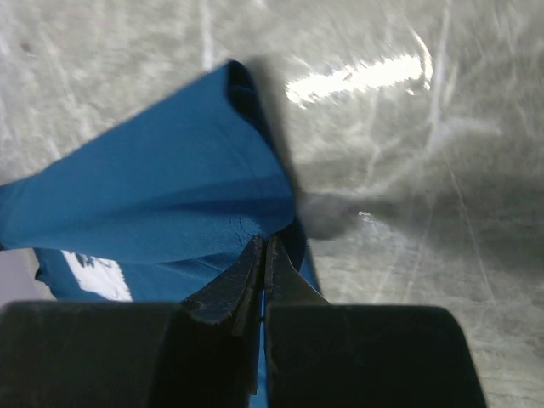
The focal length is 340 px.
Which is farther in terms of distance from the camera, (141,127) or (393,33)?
(141,127)

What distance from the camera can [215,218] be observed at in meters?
0.202

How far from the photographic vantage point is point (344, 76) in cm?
13.5

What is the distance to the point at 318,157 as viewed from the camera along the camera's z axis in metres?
0.157

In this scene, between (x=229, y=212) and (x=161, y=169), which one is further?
(x=161, y=169)

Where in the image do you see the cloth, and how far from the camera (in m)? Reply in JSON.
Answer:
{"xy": [170, 195], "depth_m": 0.228}

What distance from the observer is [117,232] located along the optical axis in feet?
0.889

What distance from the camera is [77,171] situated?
310 mm

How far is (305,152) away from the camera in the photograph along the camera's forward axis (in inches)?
6.30

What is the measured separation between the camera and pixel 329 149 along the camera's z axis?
15.1 cm

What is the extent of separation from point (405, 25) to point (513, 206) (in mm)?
74

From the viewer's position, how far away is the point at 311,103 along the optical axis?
0.487 ft

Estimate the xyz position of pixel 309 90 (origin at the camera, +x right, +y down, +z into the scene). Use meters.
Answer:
(0.014, -0.049, 0.147)

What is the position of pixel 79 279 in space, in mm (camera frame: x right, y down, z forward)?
(-291, 112, 484)

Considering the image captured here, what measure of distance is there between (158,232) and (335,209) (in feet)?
0.450

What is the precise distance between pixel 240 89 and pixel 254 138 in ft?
0.083

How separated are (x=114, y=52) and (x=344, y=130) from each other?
6.99 inches
